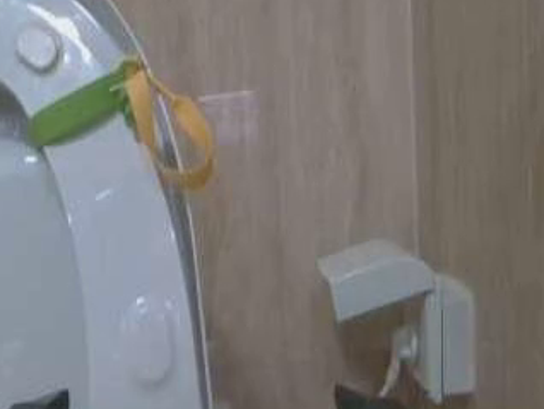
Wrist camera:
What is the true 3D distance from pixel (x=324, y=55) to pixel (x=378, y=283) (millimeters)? 235 millimeters.
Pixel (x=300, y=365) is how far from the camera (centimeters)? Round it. 71 centimeters.
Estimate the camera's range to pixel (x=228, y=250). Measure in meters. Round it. 0.71 meters.
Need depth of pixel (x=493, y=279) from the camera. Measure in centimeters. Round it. 66 centimeters.
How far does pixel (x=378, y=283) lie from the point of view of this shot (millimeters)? 611 millimeters.
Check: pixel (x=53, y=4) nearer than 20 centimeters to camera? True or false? False.
